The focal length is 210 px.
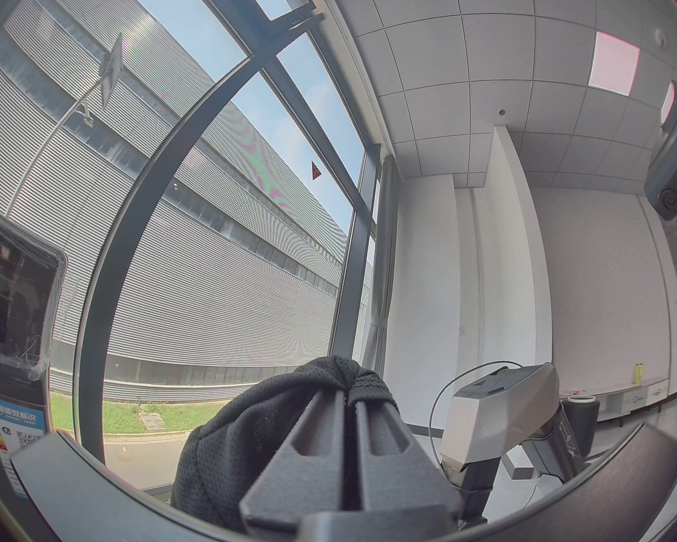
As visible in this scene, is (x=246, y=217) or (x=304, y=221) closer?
(x=246, y=217)

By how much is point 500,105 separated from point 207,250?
8.033 feet

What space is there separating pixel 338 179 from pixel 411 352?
1.520m

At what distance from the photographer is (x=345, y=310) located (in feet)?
4.845

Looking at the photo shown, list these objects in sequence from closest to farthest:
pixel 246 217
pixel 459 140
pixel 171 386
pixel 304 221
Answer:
pixel 171 386 → pixel 246 217 → pixel 304 221 → pixel 459 140

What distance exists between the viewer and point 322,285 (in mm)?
1297

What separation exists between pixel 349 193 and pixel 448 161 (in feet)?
4.628

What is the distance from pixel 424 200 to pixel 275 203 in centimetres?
174.4

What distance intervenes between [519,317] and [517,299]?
14.8cm

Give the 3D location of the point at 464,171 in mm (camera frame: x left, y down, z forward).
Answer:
(-1443, -1134, 2063)

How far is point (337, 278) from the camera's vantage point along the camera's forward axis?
1.448 m

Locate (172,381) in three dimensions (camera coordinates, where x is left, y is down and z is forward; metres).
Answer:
(0.540, 0.362, 0.547)

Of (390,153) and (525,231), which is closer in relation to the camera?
(525,231)

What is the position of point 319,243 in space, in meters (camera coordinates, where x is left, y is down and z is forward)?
(0.113, -0.161, 1.239)

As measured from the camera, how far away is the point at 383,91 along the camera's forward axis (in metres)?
1.428

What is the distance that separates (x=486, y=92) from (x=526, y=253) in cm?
141.6

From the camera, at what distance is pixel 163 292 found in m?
0.541

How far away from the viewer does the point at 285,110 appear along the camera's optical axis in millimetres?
901

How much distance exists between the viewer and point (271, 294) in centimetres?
95.0

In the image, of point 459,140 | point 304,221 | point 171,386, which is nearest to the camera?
point 171,386

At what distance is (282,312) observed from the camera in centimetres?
101.2

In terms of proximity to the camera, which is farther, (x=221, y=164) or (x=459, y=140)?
(x=459, y=140)

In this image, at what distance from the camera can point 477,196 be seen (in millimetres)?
2151
